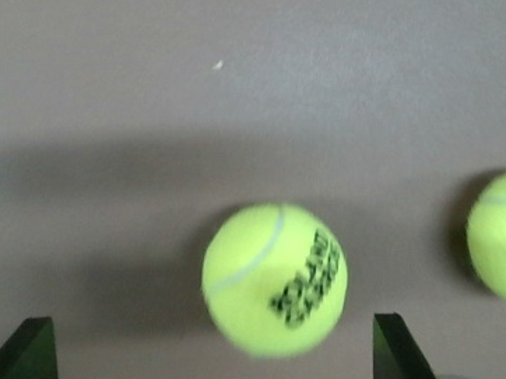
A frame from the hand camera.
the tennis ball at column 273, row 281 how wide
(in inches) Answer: 2.5 in.
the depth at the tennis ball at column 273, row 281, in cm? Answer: 22.7 cm.
